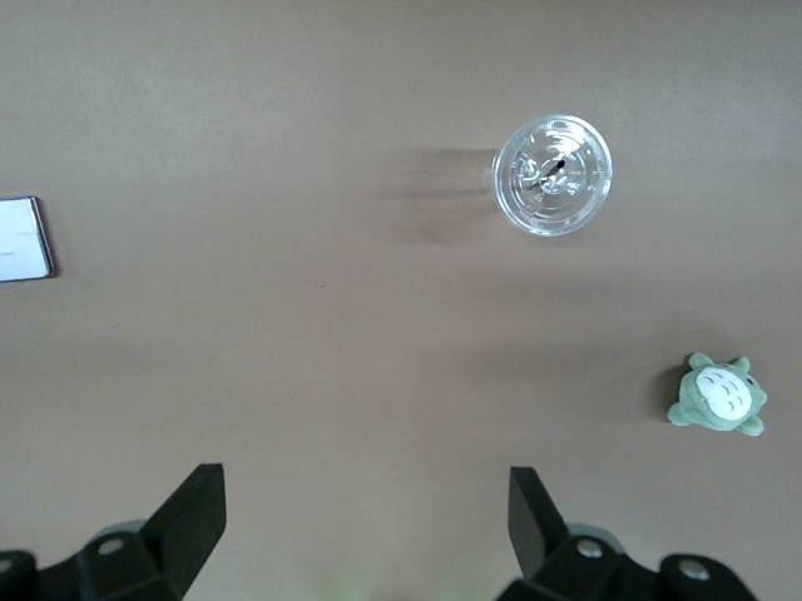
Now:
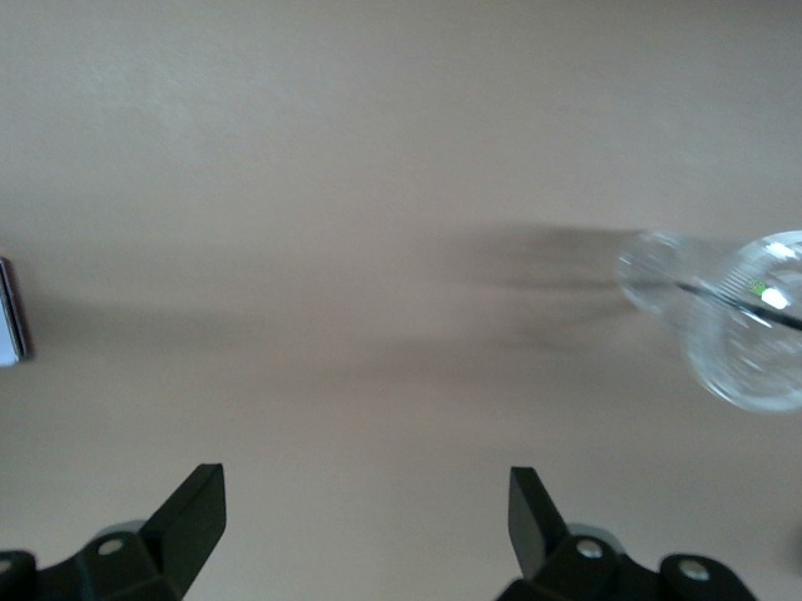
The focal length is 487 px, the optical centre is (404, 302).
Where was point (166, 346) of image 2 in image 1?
[157, 258]
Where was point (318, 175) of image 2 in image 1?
[260, 122]
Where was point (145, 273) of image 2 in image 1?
[140, 203]
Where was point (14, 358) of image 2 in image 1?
[44, 272]
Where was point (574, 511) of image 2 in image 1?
[478, 375]
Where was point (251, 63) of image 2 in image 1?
[207, 45]
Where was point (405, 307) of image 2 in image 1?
[331, 217]
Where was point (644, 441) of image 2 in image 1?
[523, 314]
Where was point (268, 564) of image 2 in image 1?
[245, 435]
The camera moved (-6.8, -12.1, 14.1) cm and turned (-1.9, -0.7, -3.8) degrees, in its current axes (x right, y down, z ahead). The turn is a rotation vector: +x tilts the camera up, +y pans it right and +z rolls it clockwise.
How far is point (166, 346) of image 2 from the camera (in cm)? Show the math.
Same point in image 1: (157, 258)
Lens distortion: small
With the camera's turn undone = (157, 258) rotated by (1.9, 0.7, 3.8) degrees = (167, 226)
Disparity in y = 226 - 346 = -120 px
Pixels from centre = 226 - 302 = -76 px
Depth = (focal length × move down - pixels from centre × move ahead) / disparity = (487 × (-12.1) - (-76) × 14.1) / (-120) = (-5892.7 - (-1071.6)) / (-120) = -4821.1 / (-120) = 40.2 cm
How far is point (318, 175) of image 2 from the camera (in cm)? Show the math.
Same point in image 1: (260, 122)
Lens distortion: small
With the camera's turn undone = (260, 122) rotated by (1.9, 0.7, 3.8) degrees = (277, 95)
Disparity in y = 95 - 175 = -80 px
Pixels from centre = 95 - 302 = -207 px
Depth = (focal length × move down - pixels from centre × move ahead) / disparity = (487 × (-12.1) - (-207) × 14.1) / (-80) = (-5892.7 - (-2918.7)) / (-80) = -2974 / (-80) = 37.2 cm
